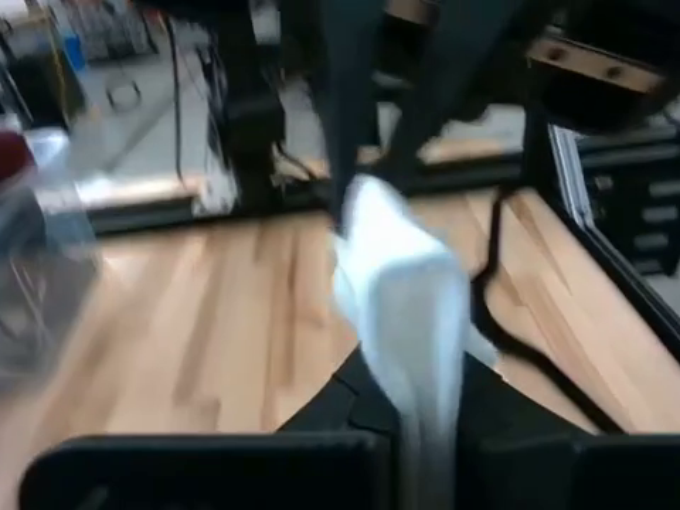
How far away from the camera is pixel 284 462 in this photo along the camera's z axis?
3.5 centimetres

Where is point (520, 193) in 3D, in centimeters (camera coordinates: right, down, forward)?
(31.0, -10.5, 77.1)

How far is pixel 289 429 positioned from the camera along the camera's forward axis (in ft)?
0.195

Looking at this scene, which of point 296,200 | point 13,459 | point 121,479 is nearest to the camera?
point 121,479

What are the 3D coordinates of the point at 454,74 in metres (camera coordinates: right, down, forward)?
(0.030, -0.048, 0.120)

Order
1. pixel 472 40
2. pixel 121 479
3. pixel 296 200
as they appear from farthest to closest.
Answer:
pixel 296 200 > pixel 472 40 > pixel 121 479

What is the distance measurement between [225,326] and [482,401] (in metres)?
0.513

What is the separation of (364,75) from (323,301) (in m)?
0.472

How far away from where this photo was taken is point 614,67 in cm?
12.4

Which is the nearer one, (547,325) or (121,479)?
(121,479)

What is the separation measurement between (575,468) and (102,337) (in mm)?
612

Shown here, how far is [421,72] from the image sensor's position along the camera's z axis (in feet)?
0.403

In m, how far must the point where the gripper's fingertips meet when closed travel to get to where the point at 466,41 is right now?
0.078

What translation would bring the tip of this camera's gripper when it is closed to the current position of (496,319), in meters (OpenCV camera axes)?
(0.167, 0.055, 0.416)

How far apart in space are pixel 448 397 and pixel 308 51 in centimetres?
9.2

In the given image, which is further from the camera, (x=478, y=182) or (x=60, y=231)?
(x=478, y=182)

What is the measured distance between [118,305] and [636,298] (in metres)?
0.655

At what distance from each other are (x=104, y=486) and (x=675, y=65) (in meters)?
0.155

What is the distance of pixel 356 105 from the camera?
110mm

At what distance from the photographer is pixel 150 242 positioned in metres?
0.750

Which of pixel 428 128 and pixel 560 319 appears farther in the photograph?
pixel 560 319

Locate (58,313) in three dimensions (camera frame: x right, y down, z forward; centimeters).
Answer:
(-31.9, 6.7, 53.1)

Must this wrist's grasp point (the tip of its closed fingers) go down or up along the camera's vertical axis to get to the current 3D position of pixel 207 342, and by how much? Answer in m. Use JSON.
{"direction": "down", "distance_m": 0.080}

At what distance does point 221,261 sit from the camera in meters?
0.677

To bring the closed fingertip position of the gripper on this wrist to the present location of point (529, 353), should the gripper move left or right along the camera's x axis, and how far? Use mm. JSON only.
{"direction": "right", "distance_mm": 182}

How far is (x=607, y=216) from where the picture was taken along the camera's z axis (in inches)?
30.96

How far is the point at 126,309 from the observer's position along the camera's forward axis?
1.980ft
